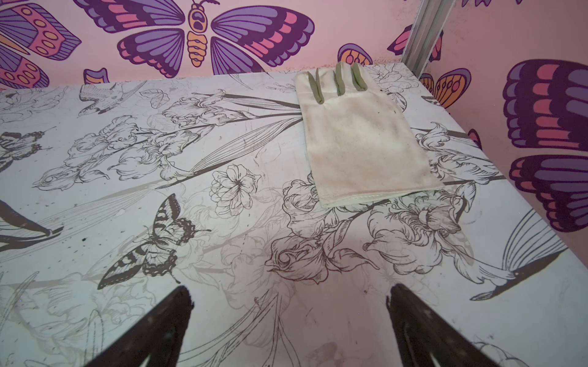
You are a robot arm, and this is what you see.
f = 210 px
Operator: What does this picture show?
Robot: A cream cloth with three slim green items at its far end lies on a white surface printed with flowers and butterflies, with pink butterfly-patterned walls behind and two dark gripper fingers in front.
Operator: what depth is the point at (359, 136) at
Round it. Spell it out.
Robot: twenty-six centimetres
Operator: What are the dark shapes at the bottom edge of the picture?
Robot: The gripper's fingers
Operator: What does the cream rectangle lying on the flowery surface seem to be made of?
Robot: Fabric
